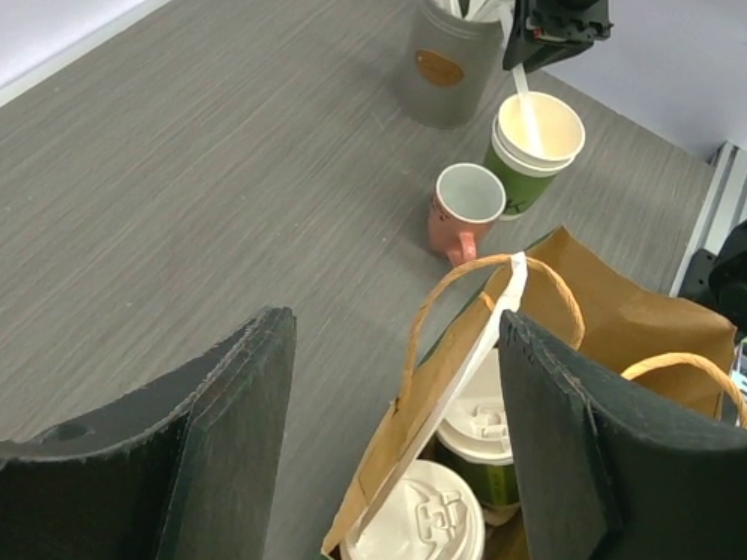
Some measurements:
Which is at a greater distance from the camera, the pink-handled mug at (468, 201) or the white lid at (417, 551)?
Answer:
pink-handled mug
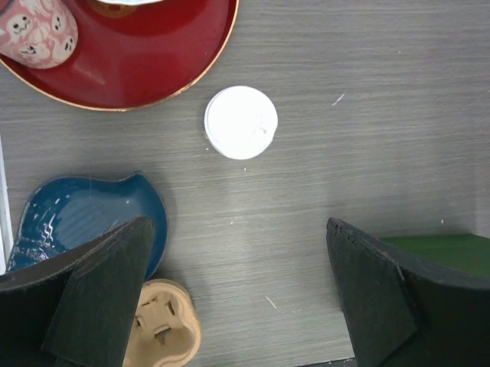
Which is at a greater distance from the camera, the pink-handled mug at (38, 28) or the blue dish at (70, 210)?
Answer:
blue dish
